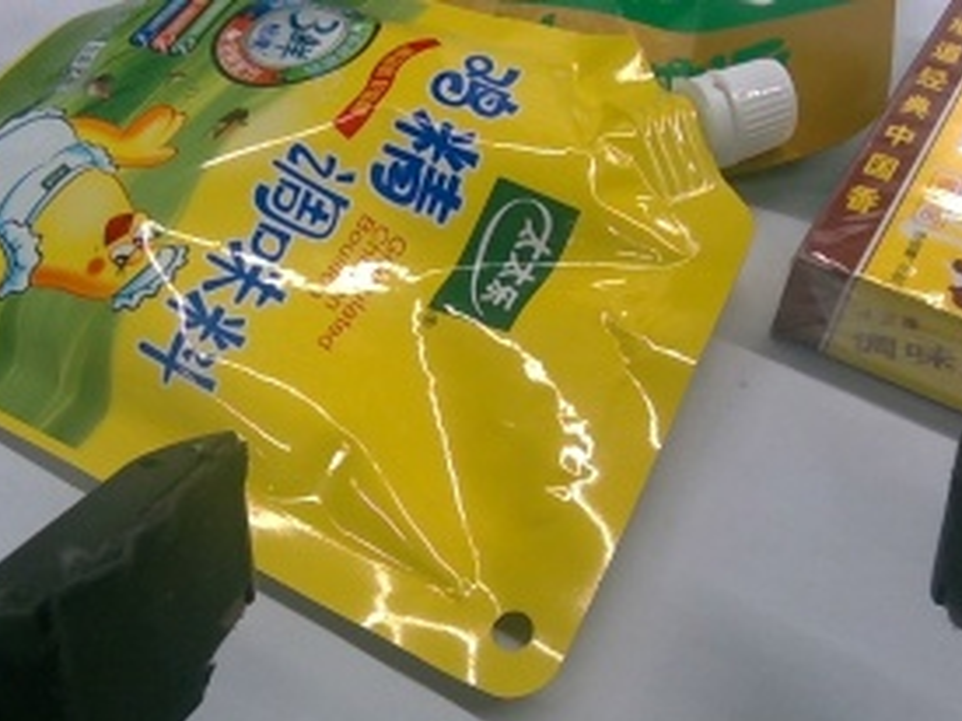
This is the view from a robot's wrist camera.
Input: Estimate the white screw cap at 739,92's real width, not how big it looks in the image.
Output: 0.020 m
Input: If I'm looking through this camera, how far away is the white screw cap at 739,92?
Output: 0.162 m
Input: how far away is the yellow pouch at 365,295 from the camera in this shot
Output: 0.155 m
